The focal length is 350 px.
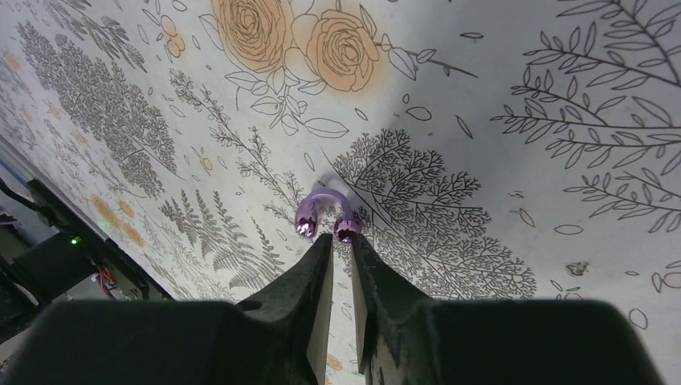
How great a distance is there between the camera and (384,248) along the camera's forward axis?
0.16 m

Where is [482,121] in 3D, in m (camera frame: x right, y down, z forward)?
(0.042, -0.023, 0.105)

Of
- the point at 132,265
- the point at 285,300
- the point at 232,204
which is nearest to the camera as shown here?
the point at 285,300

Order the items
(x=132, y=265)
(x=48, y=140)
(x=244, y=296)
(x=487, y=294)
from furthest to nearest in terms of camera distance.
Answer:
(x=132, y=265), (x=48, y=140), (x=244, y=296), (x=487, y=294)

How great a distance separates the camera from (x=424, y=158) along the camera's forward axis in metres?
0.12

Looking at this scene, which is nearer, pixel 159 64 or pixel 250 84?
pixel 250 84

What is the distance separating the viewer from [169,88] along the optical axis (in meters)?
0.18

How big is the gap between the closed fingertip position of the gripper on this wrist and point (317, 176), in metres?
0.03

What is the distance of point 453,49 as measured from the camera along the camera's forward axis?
99 millimetres

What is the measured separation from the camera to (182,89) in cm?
17.5

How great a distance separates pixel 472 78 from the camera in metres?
0.10

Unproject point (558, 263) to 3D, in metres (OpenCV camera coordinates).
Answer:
(0.073, 0.023, 0.116)

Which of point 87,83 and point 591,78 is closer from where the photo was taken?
point 591,78

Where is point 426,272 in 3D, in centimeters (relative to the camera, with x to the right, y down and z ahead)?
(3.6, 3.3, 15.1)

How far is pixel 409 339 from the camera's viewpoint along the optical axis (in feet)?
0.15

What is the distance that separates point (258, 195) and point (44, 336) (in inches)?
6.25

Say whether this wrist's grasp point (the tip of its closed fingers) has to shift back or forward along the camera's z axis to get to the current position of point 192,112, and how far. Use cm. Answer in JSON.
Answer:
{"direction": "forward", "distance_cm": 3.1}

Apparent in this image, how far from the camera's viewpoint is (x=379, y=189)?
0.14 m

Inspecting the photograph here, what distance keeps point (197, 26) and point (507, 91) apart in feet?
0.41

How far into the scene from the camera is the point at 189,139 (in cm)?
19.4

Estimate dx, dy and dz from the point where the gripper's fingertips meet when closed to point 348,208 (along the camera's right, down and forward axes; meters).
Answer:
(0.003, -0.013, 0.004)

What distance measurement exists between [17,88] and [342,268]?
1.074ft

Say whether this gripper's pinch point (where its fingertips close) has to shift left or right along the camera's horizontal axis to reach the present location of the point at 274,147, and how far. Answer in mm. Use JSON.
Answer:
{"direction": "left", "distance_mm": 31}

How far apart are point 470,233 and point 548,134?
0.04m

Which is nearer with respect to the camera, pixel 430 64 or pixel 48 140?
pixel 430 64

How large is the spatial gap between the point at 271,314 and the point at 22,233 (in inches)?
33.57

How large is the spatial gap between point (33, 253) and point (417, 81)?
18.32 inches
